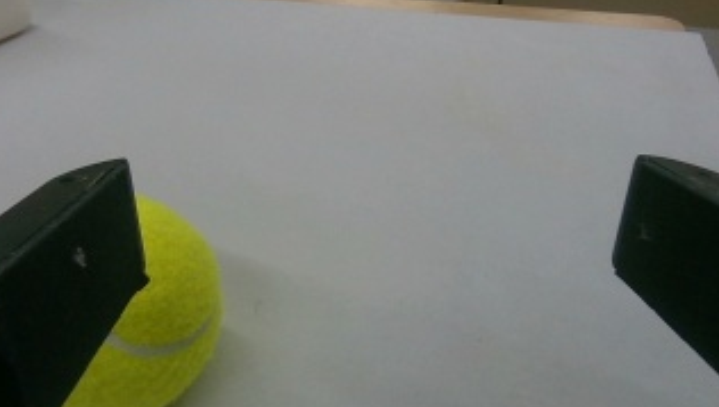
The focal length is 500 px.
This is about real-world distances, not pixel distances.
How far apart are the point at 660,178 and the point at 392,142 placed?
0.18 meters

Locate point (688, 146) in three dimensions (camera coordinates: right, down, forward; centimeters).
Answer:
(16.1, -2.8, 24.6)

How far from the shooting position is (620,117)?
272 millimetres

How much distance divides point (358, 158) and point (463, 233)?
0.07 m

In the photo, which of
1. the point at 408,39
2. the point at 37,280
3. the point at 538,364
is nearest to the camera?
the point at 37,280

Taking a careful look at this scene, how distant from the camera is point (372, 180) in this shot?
235 mm

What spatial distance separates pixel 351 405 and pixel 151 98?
251 mm

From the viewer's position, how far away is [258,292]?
18.5 centimetres

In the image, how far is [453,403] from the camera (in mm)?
148

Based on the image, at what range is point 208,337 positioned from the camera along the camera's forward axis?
13.4cm

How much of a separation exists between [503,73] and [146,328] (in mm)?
277

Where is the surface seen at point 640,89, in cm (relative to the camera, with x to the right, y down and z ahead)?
(16.7, -6.8, 29.6)

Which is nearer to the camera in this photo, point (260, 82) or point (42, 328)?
point (42, 328)

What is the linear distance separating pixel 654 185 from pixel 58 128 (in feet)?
1.03

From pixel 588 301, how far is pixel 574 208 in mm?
51

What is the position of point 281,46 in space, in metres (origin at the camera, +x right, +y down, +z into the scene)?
(-0.062, -0.123, 0.380)

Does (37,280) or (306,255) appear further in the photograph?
(306,255)

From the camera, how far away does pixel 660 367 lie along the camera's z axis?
0.15m

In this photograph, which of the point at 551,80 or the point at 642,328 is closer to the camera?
the point at 642,328

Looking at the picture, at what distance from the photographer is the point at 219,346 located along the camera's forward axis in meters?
0.17

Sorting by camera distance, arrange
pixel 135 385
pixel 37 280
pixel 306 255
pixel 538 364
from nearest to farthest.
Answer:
pixel 37 280 < pixel 135 385 < pixel 538 364 < pixel 306 255

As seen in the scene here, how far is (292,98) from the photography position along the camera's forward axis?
1.014 feet

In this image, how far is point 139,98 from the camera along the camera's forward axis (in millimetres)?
318
